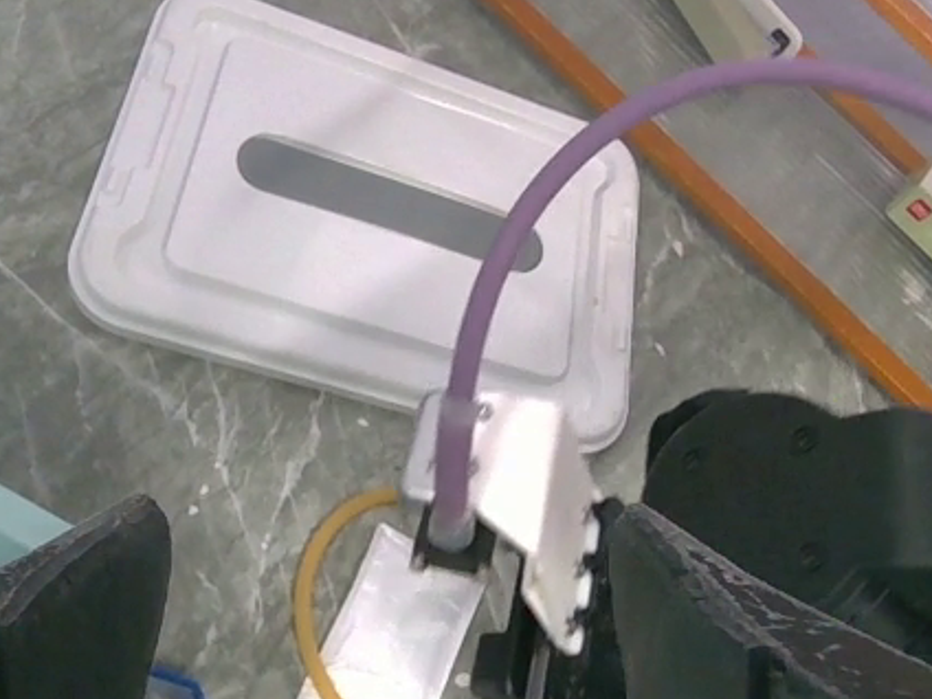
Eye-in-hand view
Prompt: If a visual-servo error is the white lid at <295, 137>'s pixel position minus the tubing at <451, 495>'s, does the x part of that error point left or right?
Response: left

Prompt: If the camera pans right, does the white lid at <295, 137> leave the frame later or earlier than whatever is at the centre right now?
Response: earlier

